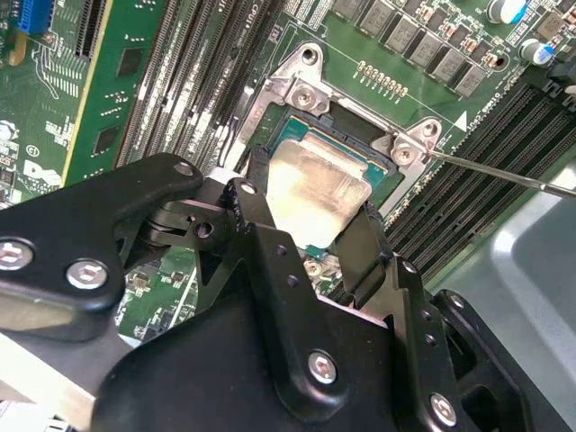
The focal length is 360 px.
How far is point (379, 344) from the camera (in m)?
0.085
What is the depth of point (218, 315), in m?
0.070
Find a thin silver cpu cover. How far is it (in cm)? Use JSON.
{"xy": [319, 188], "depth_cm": 14.2}
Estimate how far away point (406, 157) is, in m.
0.143
